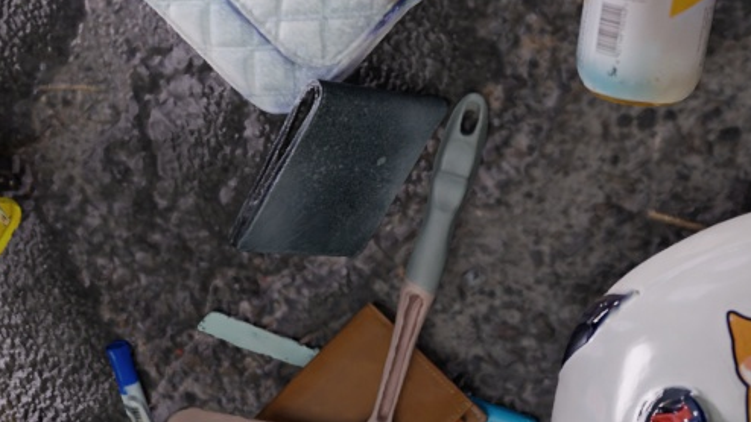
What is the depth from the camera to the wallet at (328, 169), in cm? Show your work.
Edges: (236, 247), (447, 103)
True span across the line of sight ≈ 14.8 cm
Span in pixels = √((447 − 236)² + (247 − 103)²) = 255 px
Focal length ≈ 1390 px
Depth = focal length × true span / span in pixels = 1390 × 14.8 / 255 = 80.7 cm
